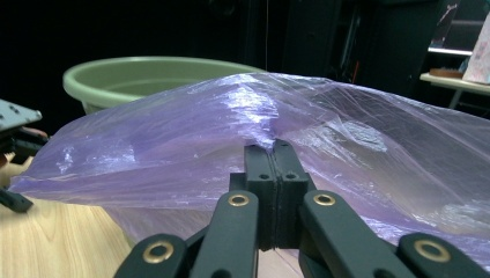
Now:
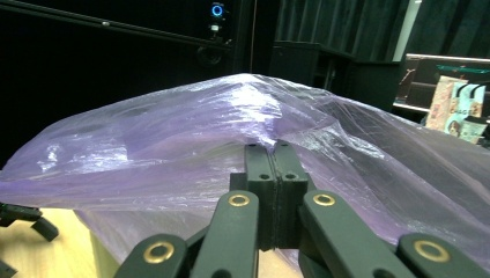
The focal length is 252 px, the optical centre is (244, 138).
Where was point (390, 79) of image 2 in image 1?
[425, 19]
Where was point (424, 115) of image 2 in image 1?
[464, 58]
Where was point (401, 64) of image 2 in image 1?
[440, 0]
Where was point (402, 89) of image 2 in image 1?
[440, 31]
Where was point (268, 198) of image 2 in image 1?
moved
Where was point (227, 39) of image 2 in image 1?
out of view
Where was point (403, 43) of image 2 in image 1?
out of view
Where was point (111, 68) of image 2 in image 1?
[121, 24]
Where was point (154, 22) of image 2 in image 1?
out of view
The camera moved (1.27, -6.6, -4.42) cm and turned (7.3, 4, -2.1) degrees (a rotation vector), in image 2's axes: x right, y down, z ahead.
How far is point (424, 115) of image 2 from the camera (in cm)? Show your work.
Same point in image 1: (464, 58)
Lens distortion: small
With the camera's turn undone = (464, 58) rotated by (-7.3, -4, 2.1) degrees = (431, 103)
Disparity in y = 103 - 115 = -12 px
Pixels from centre = 103 - 138 = -35 px
Depth = (focal length * move down - pixels from centre * move ahead) / disparity = (252 * (-6.6) - (-35) * (-4.42)) / (-12) = (-1663.2 - 154.7) / (-12) = -1817.9 / (-12) = 151.5 cm
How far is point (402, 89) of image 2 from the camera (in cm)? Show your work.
Same point in image 1: (440, 31)
Lens distortion: small
With the camera's turn undone = (440, 31) rotated by (-7.3, -4, 2.1) degrees = (409, 77)
Disparity in y = 77 - 89 = -12 px
Pixels from centre = 77 - 138 = -61 px
Depth = (focal length * move down - pixels from centre * move ahead) / disparity = (252 * (-6.6) - (-61) * (-4.42)) / (-12) = (-1663.2 - 269.62) / (-12) = -1932.82 / (-12) = 161.1 cm
